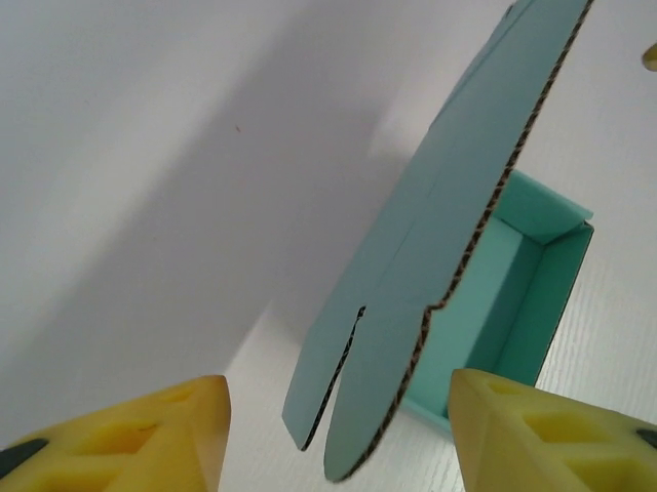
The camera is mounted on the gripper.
What is the distance between the camera and the tray at pixel (513, 297)? [mm] A rough figure will do. Format: JSON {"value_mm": 259}
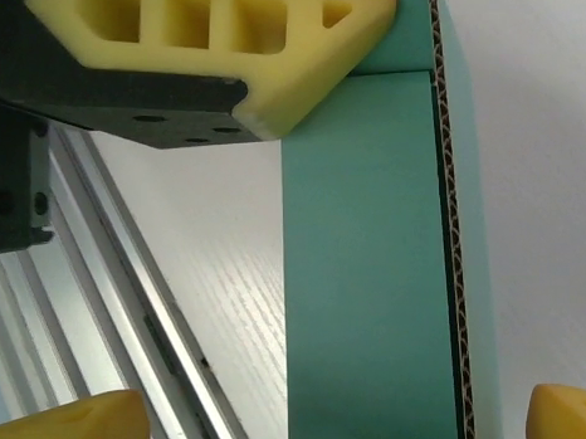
What is the distance between the camera and the paper box at pixel (353, 301)? [mm] A rough figure will do. Format: JSON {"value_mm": 88}
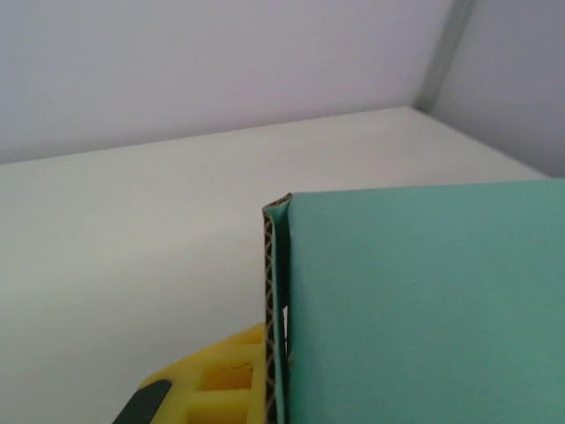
What is the distance between the camera and point (470, 167)? [mm] A rough figure will do. Format: JSON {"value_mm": 582}
